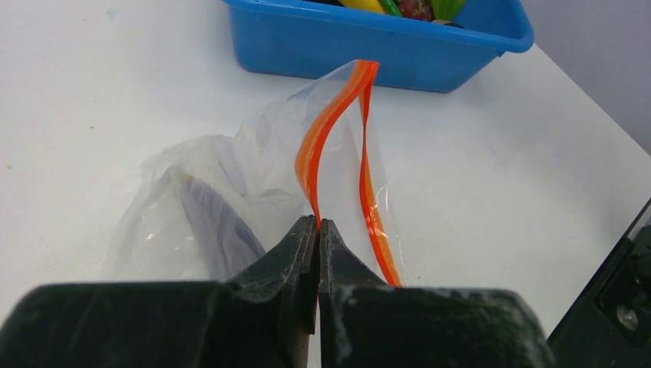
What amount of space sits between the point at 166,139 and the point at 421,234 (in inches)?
12.18

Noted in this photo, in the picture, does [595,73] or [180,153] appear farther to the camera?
[595,73]

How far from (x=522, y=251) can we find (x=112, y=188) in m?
0.48

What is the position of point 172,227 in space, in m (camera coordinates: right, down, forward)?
(-0.152, 0.038, 0.320)

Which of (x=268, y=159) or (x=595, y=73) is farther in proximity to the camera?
(x=595, y=73)

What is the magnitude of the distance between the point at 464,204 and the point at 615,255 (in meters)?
0.24

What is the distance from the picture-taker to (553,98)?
23.11 inches

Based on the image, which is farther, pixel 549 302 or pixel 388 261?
pixel 549 302

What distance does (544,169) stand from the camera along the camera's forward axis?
19.83 inches

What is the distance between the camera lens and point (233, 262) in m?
0.32

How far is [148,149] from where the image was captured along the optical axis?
35.0cm

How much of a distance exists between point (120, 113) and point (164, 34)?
0.428 feet

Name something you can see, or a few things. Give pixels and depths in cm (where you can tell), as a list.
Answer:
- zipper (329,123)
- zip-top bag (253,153): 37.7 cm

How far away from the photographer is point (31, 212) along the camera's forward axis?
29.6cm

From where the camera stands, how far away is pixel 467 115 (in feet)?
1.66

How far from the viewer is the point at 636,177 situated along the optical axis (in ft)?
1.83

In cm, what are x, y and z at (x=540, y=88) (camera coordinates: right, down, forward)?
(37.6, -17.8, 59.0)

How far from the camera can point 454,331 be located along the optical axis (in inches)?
1.24
